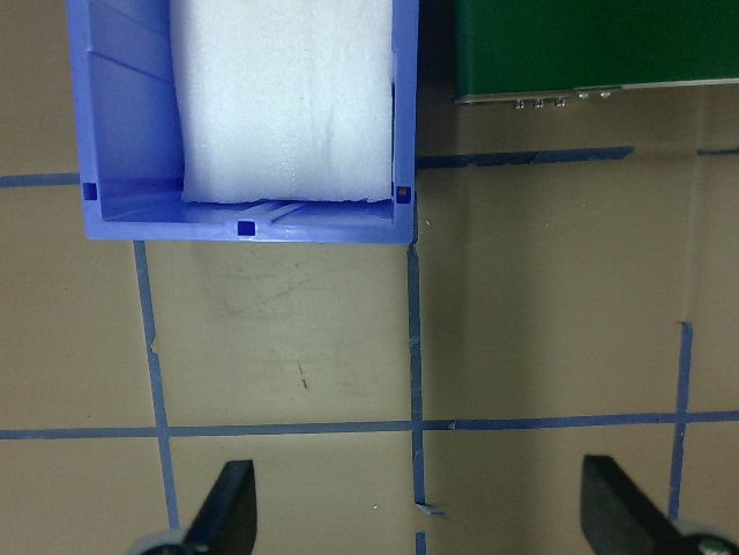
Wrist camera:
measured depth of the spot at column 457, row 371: 48.6 cm
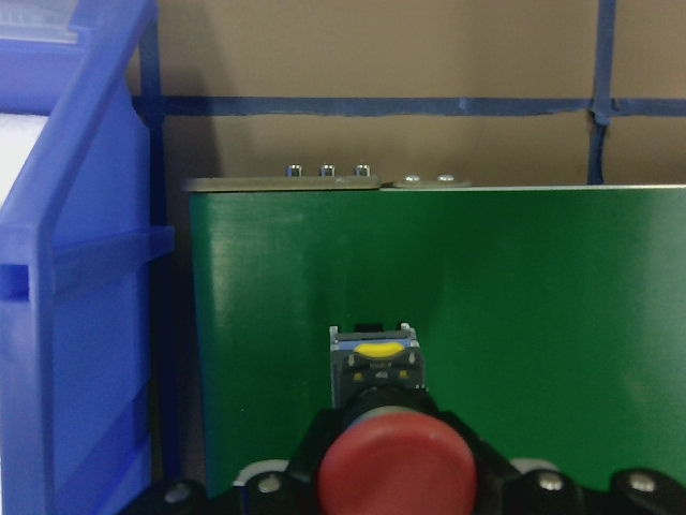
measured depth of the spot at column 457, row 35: 26.8 cm
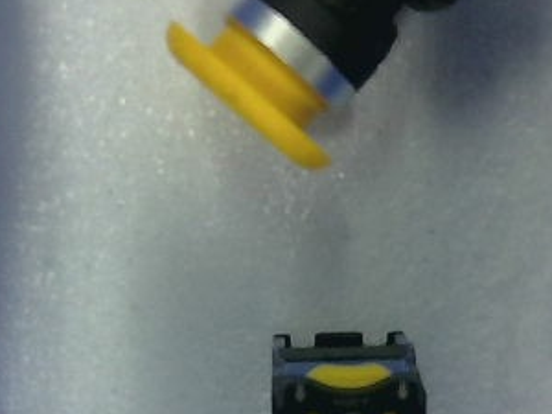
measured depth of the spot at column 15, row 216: 18.3 cm
